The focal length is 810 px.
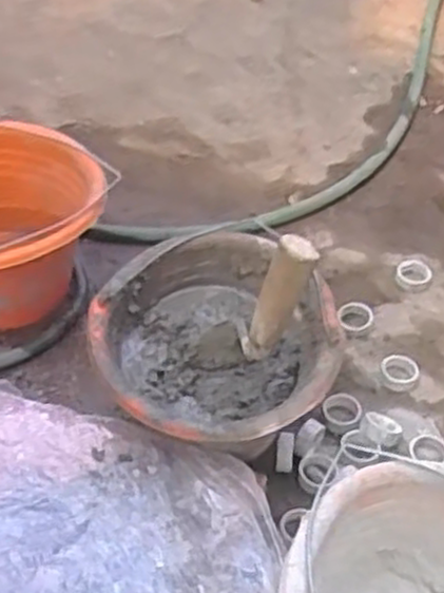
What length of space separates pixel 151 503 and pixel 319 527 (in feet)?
0.61

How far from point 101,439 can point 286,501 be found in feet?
0.65

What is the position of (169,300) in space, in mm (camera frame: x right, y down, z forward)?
(-58, 6, 890)

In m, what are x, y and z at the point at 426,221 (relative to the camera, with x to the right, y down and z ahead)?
(0.269, -0.095, 1.115)

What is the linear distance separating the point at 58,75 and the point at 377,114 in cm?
50.6

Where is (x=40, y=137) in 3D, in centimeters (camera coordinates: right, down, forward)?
(-22.2, -19.0, 101.5)

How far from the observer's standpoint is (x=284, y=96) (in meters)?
1.33

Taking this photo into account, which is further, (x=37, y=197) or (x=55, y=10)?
(x=55, y=10)

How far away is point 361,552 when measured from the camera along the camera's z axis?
2.353 ft

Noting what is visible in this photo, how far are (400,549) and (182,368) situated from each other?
27.4 cm

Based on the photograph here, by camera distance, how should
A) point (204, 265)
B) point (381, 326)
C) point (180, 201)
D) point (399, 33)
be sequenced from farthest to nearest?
point (399, 33) > point (180, 201) > point (381, 326) > point (204, 265)

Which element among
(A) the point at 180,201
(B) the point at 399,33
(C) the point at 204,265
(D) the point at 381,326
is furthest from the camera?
(B) the point at 399,33

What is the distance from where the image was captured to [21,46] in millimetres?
1435

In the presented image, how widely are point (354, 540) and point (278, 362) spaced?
0.670ft

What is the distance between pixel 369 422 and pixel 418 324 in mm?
179

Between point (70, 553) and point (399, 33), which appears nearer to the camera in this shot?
point (70, 553)

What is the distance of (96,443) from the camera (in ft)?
2.62

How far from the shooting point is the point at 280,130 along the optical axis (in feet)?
4.14

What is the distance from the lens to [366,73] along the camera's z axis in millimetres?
1351

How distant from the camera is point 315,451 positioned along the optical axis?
2.825 feet

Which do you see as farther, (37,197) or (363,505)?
(37,197)

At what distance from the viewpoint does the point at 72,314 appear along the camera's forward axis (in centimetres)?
100.8

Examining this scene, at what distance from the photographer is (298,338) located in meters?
0.83
